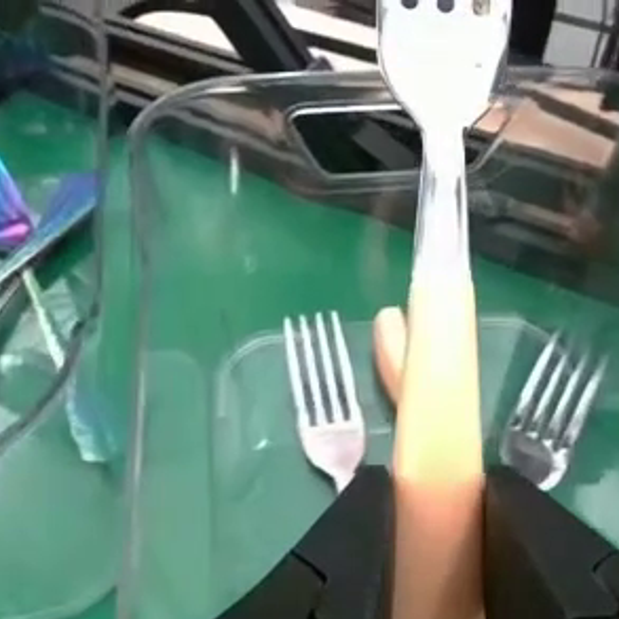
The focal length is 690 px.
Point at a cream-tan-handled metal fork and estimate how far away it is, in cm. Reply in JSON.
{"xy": [330, 421], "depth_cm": 25.9}
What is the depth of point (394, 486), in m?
0.100
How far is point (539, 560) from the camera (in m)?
0.073
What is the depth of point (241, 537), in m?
0.234
